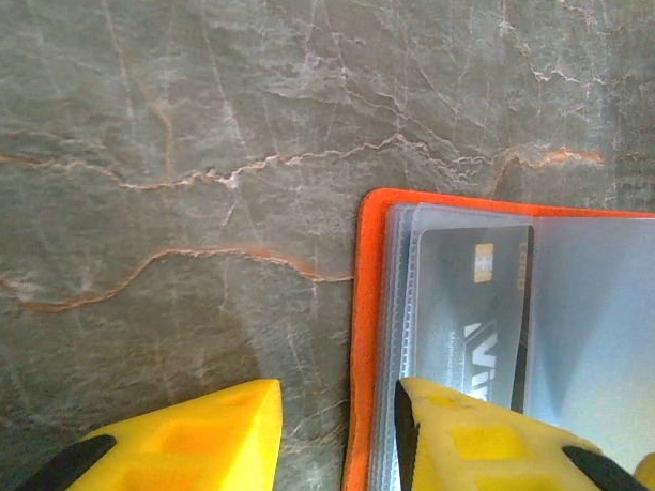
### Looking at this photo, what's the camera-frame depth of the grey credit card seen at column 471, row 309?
About 12 cm.

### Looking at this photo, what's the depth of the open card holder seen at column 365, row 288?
About 11 cm.

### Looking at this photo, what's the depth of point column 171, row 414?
About 8 cm.

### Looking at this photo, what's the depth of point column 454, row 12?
About 12 cm.

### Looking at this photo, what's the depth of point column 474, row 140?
About 13 cm.

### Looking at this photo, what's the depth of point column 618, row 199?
About 20 cm.

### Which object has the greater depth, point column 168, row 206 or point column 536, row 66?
Point column 536, row 66.

